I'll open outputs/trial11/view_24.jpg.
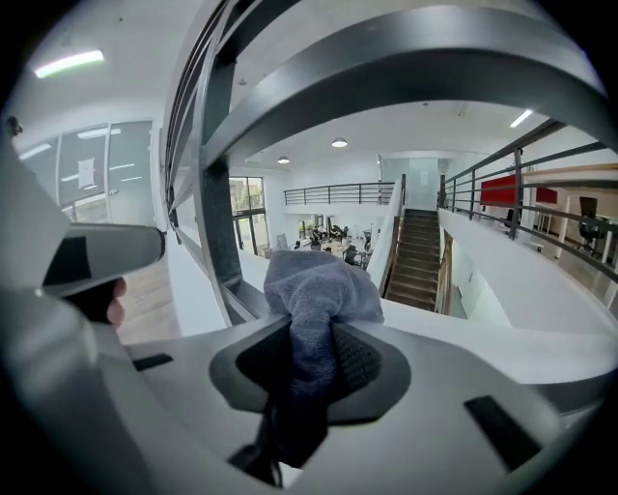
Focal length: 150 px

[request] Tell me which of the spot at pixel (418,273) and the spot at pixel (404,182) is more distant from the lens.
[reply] The spot at pixel (404,182)
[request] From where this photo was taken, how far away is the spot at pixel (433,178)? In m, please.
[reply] 5.2 meters
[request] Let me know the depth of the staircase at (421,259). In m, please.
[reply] 3.5 meters
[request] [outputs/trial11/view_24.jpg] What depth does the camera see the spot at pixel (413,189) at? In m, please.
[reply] 5.9 meters
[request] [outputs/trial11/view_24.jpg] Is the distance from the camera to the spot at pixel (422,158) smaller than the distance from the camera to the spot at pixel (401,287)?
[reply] No
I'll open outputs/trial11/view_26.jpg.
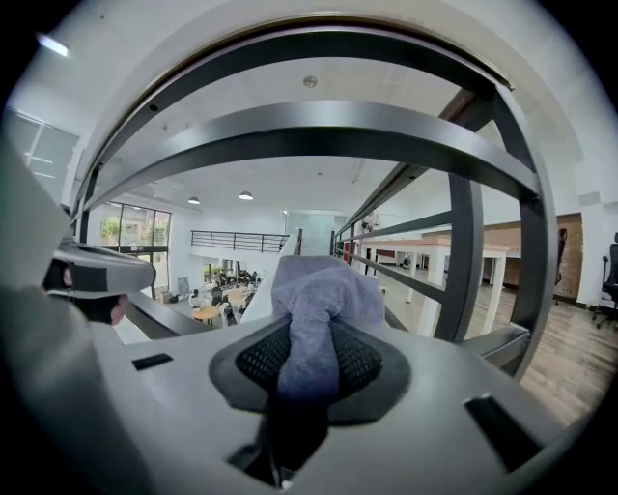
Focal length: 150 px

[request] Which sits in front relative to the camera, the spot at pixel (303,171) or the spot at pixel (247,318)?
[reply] The spot at pixel (247,318)
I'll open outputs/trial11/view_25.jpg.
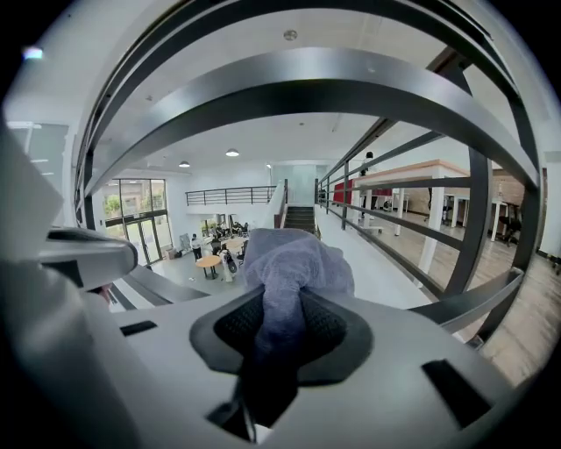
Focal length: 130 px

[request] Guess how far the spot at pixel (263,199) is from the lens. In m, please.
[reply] 6.8 meters
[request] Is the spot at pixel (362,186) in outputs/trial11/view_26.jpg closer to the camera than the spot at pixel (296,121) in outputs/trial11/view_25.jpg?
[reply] No
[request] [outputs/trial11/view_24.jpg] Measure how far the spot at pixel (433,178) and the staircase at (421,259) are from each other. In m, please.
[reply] 4.7 meters
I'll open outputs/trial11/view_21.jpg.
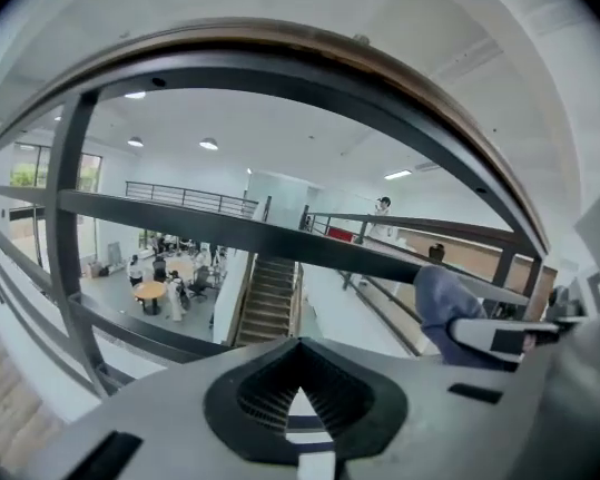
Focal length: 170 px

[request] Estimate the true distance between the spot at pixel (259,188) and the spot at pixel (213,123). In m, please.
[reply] 3.5 meters
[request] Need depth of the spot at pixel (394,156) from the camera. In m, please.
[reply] 4.8 meters
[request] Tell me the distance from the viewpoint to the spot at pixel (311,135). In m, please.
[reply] 5.3 meters
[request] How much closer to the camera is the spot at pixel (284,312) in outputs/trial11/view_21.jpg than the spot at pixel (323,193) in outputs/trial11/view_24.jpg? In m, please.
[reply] 3.0 meters
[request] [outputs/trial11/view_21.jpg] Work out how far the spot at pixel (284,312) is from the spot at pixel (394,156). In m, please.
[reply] 5.9 meters
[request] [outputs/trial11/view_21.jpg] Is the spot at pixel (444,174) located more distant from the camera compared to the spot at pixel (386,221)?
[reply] Yes
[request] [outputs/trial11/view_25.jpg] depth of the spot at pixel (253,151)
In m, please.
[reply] 6.2 meters
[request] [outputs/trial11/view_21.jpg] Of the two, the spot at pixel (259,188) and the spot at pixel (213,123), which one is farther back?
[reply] The spot at pixel (259,188)
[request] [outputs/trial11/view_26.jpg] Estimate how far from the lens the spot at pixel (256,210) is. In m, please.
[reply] 7.0 meters
